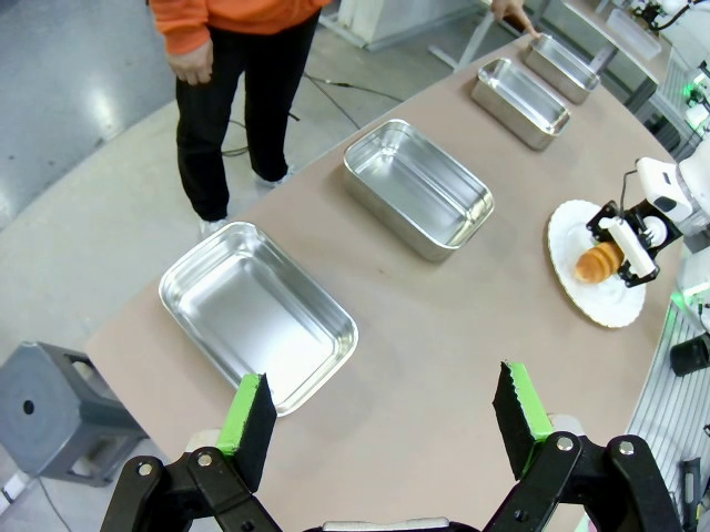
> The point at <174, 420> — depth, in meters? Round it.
It's about 0.36 m away.
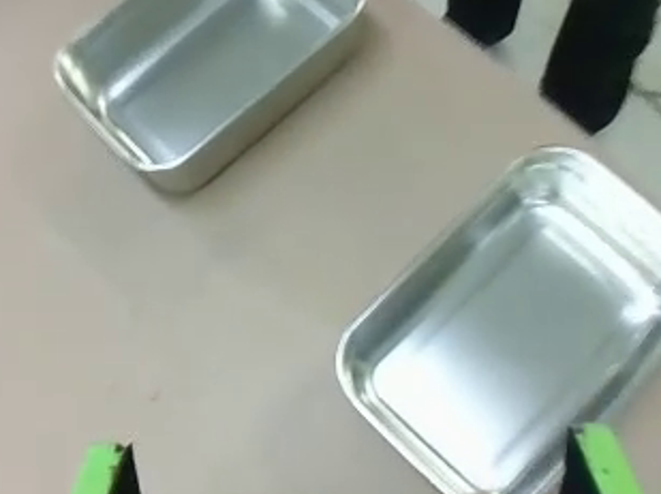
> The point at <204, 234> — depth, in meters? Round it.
It's about 0.48 m away.
